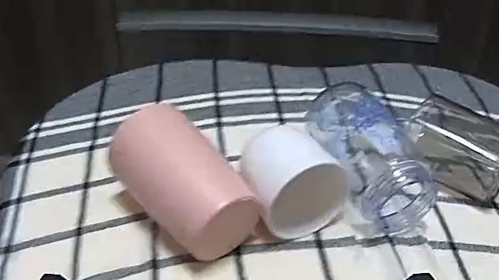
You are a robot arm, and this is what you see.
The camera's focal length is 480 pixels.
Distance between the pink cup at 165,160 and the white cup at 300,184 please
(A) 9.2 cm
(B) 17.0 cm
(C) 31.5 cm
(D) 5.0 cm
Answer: A
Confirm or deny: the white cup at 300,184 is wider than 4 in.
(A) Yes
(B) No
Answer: B
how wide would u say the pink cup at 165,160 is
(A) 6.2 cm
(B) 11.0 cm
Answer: A
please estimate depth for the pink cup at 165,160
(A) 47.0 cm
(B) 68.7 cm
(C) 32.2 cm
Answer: C
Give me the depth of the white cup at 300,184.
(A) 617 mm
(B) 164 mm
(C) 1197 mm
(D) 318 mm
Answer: D
